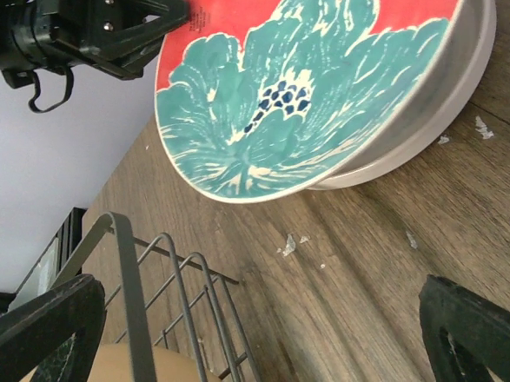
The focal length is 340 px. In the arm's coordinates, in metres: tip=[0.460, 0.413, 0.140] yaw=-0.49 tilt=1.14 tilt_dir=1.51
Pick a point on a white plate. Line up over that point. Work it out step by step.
White plate: at (473, 49)
Going straight down, the gripper lands at: (416, 329)
Error right in the picture ~ 0.069 m
Error up in the picture ~ 0.114 m
Picture right, in the arm's axes = (cos(yaw), sin(yaw)) = (cos(-0.49), sin(-0.49)) = (0.882, -0.471)
Picture up, in the arm's axes = (-sin(yaw), cos(yaw)) = (0.471, 0.882)
Move = error right * picture right + error up * picture up = 0.069 * (0.882, -0.471) + 0.114 * (0.471, 0.882) = (0.115, 0.068) m
Goal = tip + move = (0.460, 0.413) + (0.115, 0.068) = (0.575, 0.481) m
Length of the move = sqrt(0.115**2 + 0.068**2) = 0.134 m
Lined up before moving (within 0.02 m)? 0.134 >= 0.02, so no
